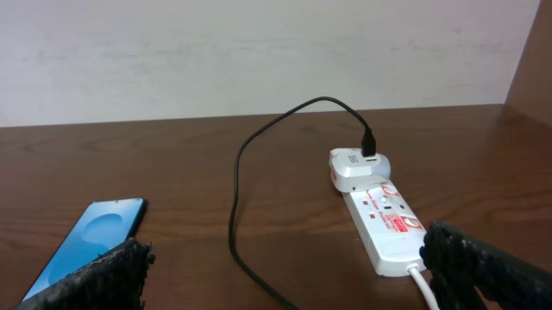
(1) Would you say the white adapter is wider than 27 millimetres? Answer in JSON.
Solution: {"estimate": true}
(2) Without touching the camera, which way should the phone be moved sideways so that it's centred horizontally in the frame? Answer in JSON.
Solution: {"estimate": "right"}
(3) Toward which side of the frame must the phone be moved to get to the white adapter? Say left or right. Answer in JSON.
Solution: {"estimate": "right"}
